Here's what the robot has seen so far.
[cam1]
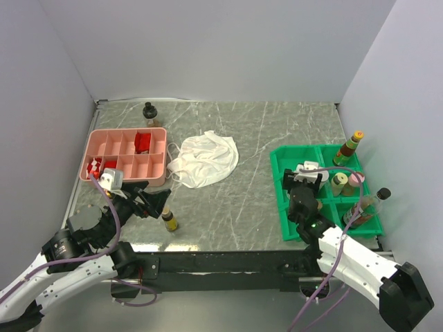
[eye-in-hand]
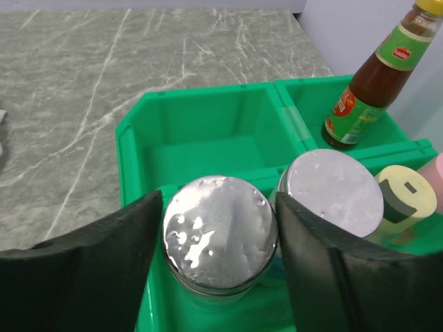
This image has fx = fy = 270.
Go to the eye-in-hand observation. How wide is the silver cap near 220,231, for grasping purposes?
5.1 centimeters
